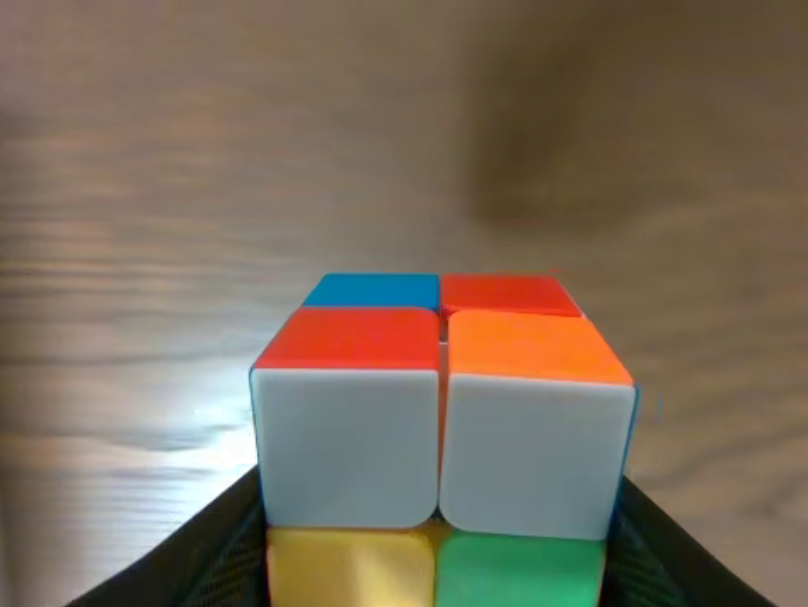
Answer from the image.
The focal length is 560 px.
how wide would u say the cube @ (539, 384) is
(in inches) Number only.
1.0
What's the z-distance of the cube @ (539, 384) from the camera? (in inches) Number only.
2.9
